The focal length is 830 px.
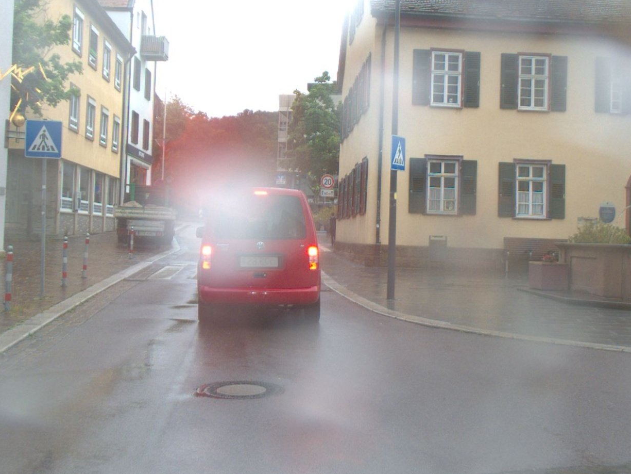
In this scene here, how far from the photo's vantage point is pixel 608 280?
48.8ft

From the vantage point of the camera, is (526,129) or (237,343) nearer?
(237,343)

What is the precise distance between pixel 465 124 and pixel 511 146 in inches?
59.0

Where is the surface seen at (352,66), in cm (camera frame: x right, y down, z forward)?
(144, -635, 3242)

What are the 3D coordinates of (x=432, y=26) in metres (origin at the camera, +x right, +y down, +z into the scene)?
(3.45, -5.87, 24.14)

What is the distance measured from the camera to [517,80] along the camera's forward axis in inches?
966

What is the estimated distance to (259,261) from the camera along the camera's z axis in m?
11.0

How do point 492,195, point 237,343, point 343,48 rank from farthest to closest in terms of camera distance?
point 343,48 > point 492,195 > point 237,343

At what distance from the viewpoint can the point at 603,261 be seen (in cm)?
1513

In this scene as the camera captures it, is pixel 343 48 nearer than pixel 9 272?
No

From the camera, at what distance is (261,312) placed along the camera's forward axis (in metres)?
11.0

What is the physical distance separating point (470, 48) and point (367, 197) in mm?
5232

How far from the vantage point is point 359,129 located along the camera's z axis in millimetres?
28640

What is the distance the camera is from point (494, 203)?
80.4 feet

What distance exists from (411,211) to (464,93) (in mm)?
3711

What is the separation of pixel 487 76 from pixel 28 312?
54.2 ft

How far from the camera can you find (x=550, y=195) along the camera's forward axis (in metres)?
24.6

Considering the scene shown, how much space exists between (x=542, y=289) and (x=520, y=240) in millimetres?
7693

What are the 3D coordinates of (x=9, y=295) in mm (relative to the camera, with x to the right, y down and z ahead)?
(-4278, 771, 11681)

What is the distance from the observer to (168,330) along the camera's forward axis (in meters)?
10.8

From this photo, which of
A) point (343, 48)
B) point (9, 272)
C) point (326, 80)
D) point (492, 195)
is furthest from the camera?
point (326, 80)

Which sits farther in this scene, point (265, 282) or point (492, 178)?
point (492, 178)

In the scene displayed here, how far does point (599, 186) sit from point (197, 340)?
17.7m
